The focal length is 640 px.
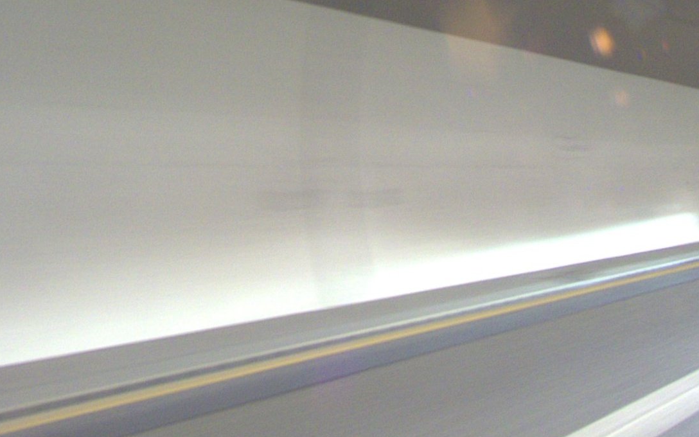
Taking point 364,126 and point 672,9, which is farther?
point 672,9

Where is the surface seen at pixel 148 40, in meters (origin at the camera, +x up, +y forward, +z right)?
(1.47, 5.38, -1.72)

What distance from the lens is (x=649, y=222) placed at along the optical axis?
11131 mm

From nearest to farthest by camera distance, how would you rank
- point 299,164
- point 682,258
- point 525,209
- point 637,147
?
point 299,164 < point 525,209 < point 682,258 < point 637,147

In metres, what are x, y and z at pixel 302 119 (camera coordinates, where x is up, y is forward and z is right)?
(0.98, 6.48, -0.48)

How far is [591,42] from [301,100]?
5.36 meters

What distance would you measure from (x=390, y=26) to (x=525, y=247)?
3.57m

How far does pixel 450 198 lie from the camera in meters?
7.94

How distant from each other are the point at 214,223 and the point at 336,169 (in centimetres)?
157

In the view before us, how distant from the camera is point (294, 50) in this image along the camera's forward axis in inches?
248

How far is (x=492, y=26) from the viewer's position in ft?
26.3

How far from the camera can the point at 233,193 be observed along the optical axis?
598cm

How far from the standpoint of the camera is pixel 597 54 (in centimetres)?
977

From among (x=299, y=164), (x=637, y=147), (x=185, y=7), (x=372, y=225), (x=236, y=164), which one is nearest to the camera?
(x=185, y=7)

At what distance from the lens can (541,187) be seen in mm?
9281

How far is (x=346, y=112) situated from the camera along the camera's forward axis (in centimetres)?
685

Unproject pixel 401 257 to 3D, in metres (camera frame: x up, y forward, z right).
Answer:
(-0.41, 7.21, 0.59)

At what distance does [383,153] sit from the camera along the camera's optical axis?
7.23 meters

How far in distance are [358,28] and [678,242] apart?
7.89 m

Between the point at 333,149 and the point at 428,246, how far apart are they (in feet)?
5.52

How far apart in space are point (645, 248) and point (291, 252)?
283 inches

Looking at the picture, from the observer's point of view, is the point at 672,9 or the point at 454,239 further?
the point at 672,9

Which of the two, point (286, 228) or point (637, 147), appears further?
point (637, 147)
